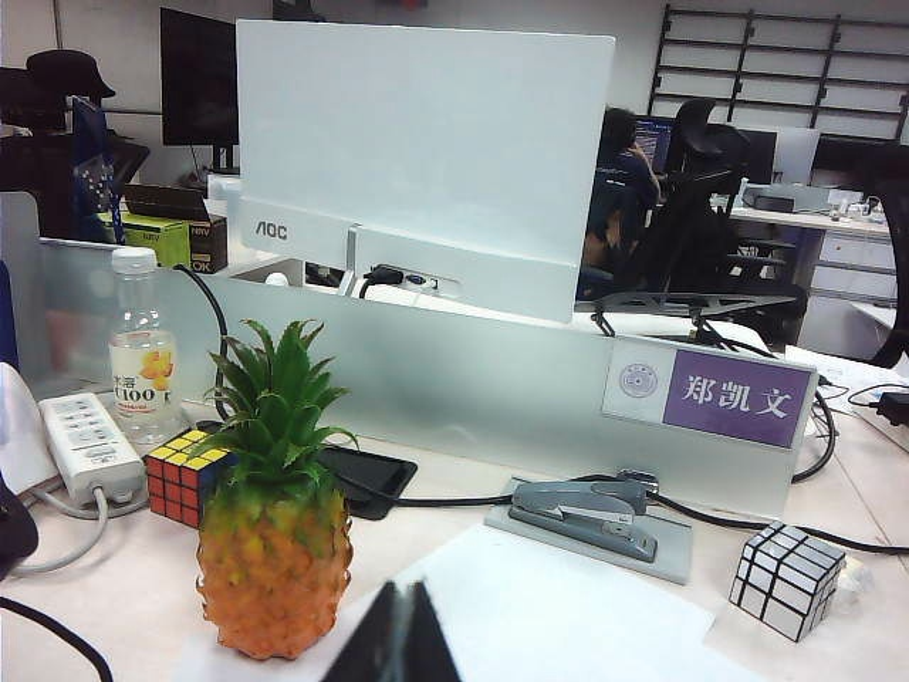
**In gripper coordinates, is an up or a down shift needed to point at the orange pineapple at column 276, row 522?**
Down

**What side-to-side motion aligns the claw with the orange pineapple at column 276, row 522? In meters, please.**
0.110 m to the left

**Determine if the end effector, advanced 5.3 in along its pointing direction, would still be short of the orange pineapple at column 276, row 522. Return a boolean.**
True

